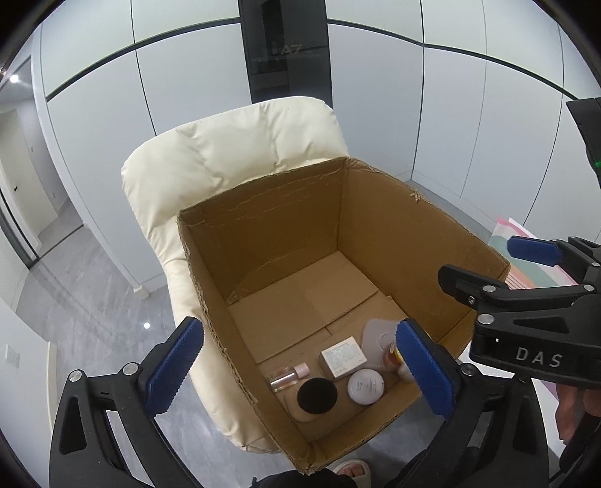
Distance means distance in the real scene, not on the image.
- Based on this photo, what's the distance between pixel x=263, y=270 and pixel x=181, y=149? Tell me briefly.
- Estimated: 29.3 centimetres.
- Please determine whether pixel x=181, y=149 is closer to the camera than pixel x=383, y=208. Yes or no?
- No
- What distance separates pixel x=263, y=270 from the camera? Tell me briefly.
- 42.0 centimetres or so.
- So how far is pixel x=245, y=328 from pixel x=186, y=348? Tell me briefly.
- Estimated: 30.7 centimetres.
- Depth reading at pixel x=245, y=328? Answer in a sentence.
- I'd say 37.6 centimetres.
